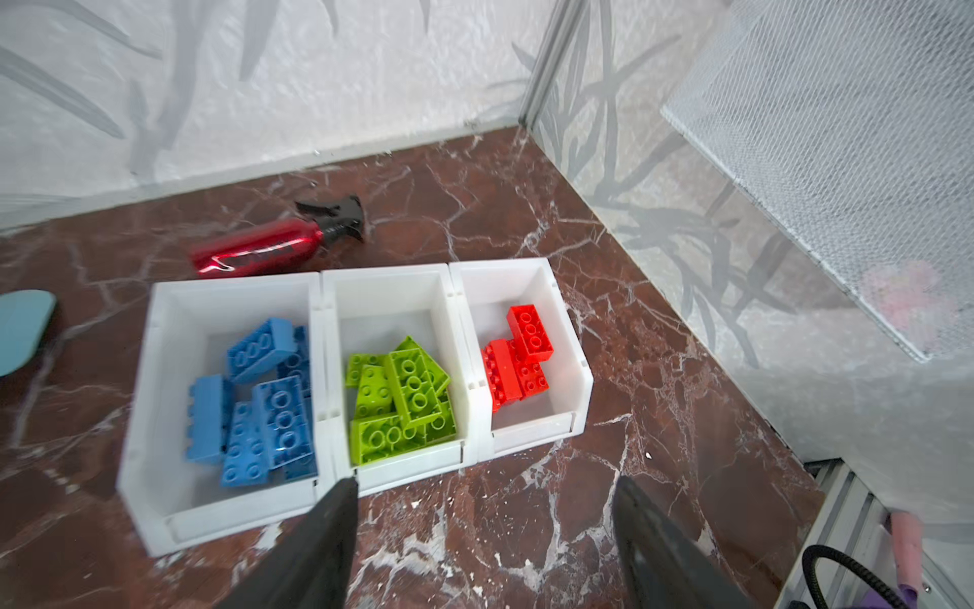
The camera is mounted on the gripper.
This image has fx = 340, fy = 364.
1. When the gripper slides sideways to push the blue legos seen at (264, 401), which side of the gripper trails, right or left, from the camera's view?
right
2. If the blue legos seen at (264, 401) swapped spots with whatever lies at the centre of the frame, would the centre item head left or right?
left
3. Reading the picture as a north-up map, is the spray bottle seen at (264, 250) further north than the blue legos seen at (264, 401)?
yes
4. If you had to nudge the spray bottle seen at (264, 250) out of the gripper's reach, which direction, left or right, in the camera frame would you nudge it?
left
